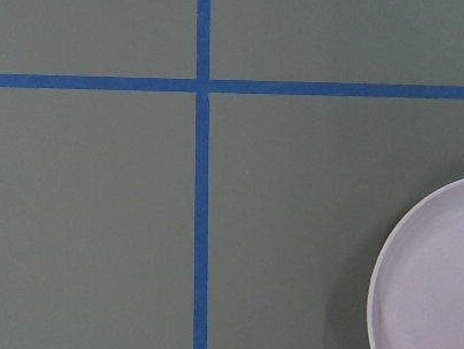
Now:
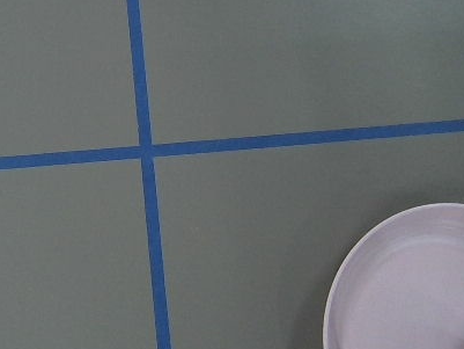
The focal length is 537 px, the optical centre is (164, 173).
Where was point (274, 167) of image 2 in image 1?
[336, 117]
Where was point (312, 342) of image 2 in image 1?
[353, 301]
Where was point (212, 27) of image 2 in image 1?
out of view
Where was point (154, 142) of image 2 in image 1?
[211, 76]
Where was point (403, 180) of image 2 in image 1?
out of view
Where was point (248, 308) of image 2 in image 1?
[291, 260]
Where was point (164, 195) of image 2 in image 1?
[217, 134]
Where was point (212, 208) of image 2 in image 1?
[265, 153]
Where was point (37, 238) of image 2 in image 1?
[81, 164]
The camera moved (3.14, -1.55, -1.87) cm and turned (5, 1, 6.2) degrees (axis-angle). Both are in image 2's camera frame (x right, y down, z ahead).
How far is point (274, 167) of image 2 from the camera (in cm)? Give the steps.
Same point in image 1: (336, 117)
Lens distortion: small
With the camera's turn undone = (336, 117) rotated by (-5, -1, -6.2) degrees = (320, 147)
Shift in x = 320 - 274 = 46 px
Pixels from centre = 320 - 164 = 156 px
Depth = (focal length * move right - pixels from centre * move ahead) / shift = (537 * 3.14 - 156 * (-1.87)) / 46 = (1686.18 - (-291.72)) / 46 = 1977.9 / 46 = 43.0 cm
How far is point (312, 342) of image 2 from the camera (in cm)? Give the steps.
Same point in image 1: (353, 301)
Lens distortion: small
With the camera's turn undone = (353, 301) rotated by (-5, -1, -6.2) degrees = (362, 329)
Shift in x = 362 - 312 = 50 px
Pixels from centre = 362 - 164 = 198 px
Depth = (focal length * move right - pixels from centre * move ahead) / shift = (537 * 3.14 - 198 * (-1.87)) / 50 = (1686.18 - (-370.26)) / 50 = 2056.44 / 50 = 41.1 cm
